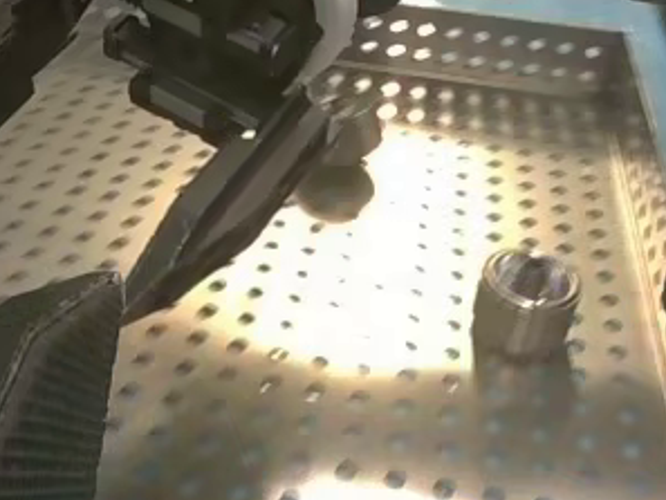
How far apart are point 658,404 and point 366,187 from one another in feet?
0.509

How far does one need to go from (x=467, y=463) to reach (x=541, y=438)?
27mm

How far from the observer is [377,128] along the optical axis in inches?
15.98

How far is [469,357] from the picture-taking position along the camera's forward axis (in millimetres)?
306

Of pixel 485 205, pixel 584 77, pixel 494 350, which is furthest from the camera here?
pixel 584 77

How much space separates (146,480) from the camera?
10.05 inches

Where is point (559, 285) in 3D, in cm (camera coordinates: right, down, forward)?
(7.8, 1.3, 30.7)

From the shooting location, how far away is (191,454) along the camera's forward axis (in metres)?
0.264

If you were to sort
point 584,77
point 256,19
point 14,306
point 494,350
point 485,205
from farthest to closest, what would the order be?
1. point 584,77
2. point 485,205
3. point 494,350
4. point 256,19
5. point 14,306

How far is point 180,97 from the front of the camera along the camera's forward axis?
0.861ft

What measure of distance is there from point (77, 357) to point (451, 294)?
0.260 m

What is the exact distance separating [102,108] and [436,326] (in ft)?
0.688

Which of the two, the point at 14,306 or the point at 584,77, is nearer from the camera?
the point at 14,306

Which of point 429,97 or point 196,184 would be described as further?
point 429,97

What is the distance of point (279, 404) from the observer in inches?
11.13

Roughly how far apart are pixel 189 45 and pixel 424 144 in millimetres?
190

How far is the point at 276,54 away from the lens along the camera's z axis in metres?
0.240

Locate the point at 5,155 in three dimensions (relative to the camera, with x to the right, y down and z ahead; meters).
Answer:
(-0.148, -0.042, 0.391)

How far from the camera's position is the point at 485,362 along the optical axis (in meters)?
0.304

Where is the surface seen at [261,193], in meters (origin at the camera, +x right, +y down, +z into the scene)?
(-0.021, -0.016, 0.250)

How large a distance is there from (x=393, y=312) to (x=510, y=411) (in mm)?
58

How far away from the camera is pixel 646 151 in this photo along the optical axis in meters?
0.390

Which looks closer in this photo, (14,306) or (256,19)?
(14,306)
